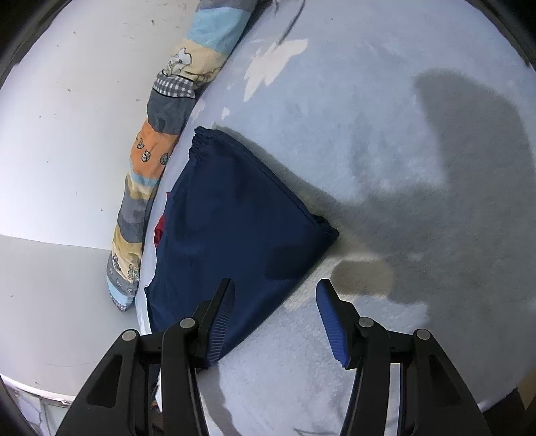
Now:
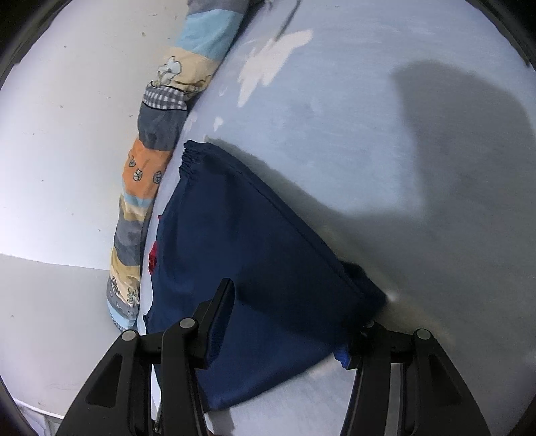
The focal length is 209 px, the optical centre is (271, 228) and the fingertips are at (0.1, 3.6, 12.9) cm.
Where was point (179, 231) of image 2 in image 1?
[188, 204]
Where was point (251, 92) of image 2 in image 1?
[255, 89]
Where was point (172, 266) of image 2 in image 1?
[181, 234]
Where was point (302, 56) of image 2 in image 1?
[298, 63]
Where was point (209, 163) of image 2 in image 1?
[219, 147]
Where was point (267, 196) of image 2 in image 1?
[271, 178]
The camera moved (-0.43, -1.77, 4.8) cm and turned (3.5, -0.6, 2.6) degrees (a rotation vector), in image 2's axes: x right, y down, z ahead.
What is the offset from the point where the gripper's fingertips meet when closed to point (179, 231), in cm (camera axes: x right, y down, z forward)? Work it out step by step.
In image 1: (188, 204)
Lens distortion: too large to triangulate
Estimated depth ≈ 25.1 cm
Right of the camera ≈ -12.0 cm
Down from the camera ≈ 0.3 cm
From the fingertips = (right, down, depth) - fingertips = (-12.0, 0.3, 25.1) - (0.1, 3.6, 12.9) = (-12.1, -3.3, 12.2) cm
Would closing now pinch that exact spot? no
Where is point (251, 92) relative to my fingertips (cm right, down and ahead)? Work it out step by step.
In image 1: (255, 89)
Lens distortion: too large to triangulate
Estimated depth ≈ 19.4 cm
Right of the camera ≈ -2.2 cm
Down from the camera ≈ -15.1 cm
From the fingertips = (right, down, depth) - fingertips = (-2.2, -15.1, 19.4) - (0.1, 3.6, 12.9) = (-2.3, -18.7, 6.5) cm
Would closing now pinch that exact spot? no
